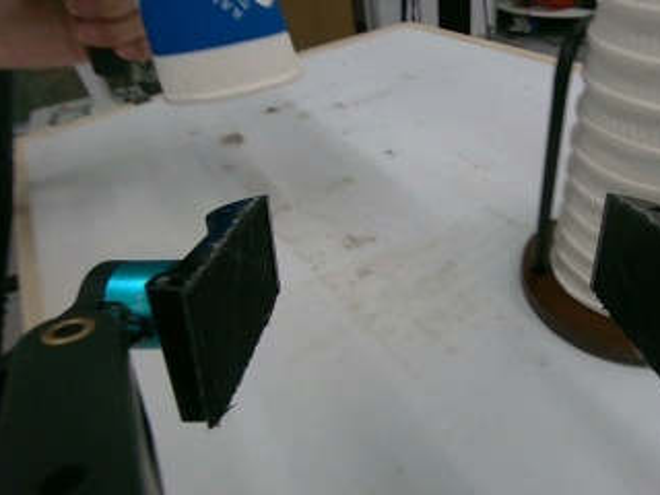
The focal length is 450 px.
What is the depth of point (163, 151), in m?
0.413
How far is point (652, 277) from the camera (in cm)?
9.0
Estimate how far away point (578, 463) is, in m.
0.171
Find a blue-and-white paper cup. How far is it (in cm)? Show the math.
Location: (221, 48)
Opposite edges: (154, 53), (284, 33)
Apparent span = √((284 − 154)² + (53 − 33)²) = 132 px
Real span ≈ 6.4 cm
Distance = focal length × real span / apparent span = 450 × 6.4 / 132 = 21.8 cm
